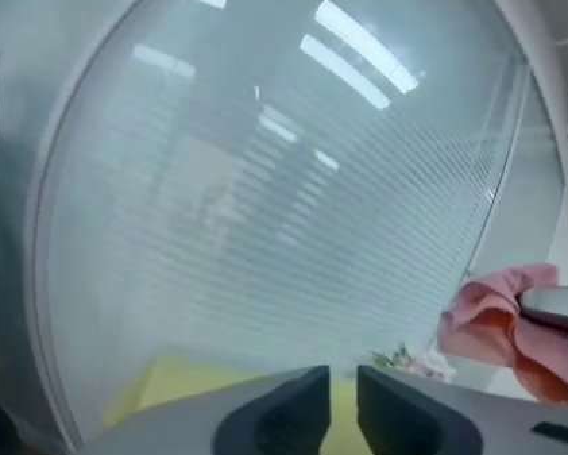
Point to the cloth.
=> (502, 323)
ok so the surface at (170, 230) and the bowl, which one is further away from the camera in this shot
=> bowl not found
